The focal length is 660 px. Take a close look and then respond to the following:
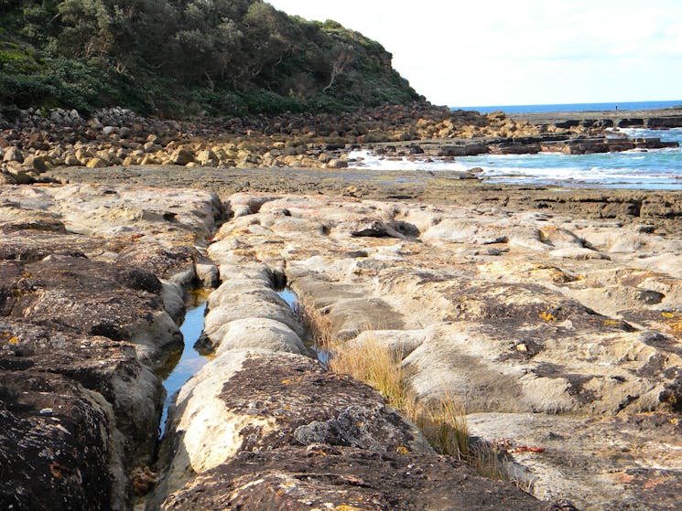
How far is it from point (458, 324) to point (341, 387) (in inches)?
127

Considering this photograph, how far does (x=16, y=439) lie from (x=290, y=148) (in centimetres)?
3699

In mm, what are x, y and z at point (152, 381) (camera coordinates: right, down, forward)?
(-1866, 1250, 6520)

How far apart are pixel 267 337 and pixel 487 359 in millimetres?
2476

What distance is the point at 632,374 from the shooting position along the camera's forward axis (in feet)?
21.3

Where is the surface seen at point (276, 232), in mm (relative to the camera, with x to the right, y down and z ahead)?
(-1563, -550, 15852)

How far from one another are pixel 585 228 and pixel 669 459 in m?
12.2

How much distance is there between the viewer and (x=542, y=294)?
346 inches

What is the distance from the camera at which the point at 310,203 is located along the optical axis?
1902 cm

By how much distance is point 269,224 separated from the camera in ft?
54.7

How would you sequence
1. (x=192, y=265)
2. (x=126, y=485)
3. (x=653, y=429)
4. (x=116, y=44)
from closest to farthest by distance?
(x=126, y=485), (x=653, y=429), (x=192, y=265), (x=116, y=44)

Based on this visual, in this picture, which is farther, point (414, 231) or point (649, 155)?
point (649, 155)

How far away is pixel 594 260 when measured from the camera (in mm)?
13195

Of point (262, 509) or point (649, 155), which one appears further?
point (649, 155)

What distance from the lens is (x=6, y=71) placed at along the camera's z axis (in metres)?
42.4

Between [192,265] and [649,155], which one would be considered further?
[649,155]

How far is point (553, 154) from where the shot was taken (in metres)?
45.6

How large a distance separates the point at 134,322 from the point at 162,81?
51752 mm

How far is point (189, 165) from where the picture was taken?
32.9 meters

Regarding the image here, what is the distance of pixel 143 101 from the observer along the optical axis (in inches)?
1954

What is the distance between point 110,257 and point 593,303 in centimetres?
837

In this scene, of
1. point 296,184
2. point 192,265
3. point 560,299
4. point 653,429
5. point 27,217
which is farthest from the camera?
point 296,184

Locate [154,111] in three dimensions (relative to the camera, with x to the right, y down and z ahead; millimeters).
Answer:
(-13991, -10836, 49375)
